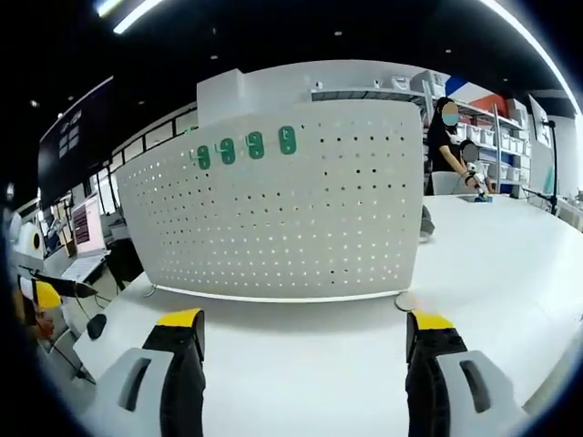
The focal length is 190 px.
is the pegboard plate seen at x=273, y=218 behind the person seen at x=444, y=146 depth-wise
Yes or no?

No

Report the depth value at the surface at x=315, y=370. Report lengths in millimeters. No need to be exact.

228 mm

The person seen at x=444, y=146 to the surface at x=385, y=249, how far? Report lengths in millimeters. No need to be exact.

1363 mm

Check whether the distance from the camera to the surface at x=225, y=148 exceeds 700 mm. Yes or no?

No

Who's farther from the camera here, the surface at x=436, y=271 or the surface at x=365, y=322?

The surface at x=436, y=271

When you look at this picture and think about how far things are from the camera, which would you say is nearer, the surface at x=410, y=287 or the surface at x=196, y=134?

The surface at x=196, y=134

